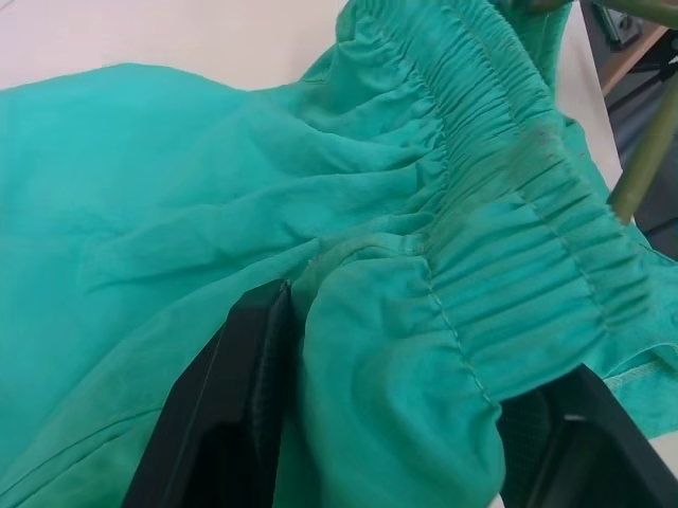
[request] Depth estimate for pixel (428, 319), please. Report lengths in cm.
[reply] Around 6.5 cm.
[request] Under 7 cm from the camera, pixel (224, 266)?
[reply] Nope.
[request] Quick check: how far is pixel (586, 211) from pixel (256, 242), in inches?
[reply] Around 3.2 in.
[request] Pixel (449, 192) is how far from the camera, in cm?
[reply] Around 10.0 cm.
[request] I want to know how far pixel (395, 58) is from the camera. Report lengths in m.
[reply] Around 0.120 m.
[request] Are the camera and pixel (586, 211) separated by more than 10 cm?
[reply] Nope.
